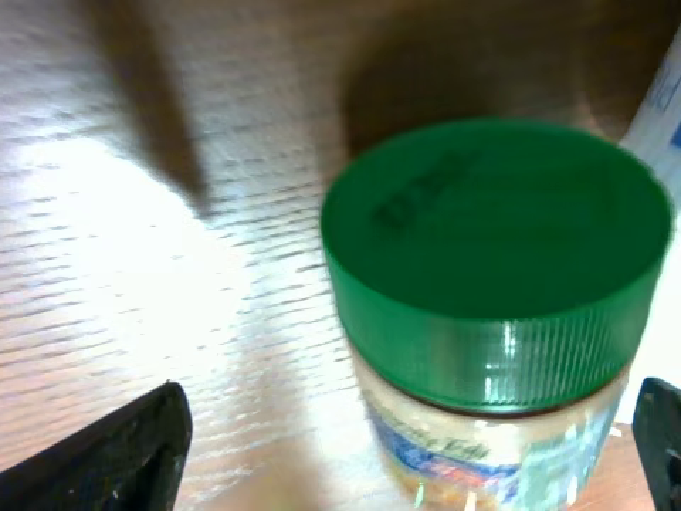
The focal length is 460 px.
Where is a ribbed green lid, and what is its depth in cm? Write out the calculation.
Location: (498, 352)
Edges: (329, 266), (659, 266)
Size in pixels = 659 − 329 = 330 px
Real size ≈ 5.1 cm
Distance from the camera = focal length × real size / size in pixels = 460 × 5.1 / 330 = 7.1 cm
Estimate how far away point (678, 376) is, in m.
0.212
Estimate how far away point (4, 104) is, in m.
0.087
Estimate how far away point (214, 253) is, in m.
0.119
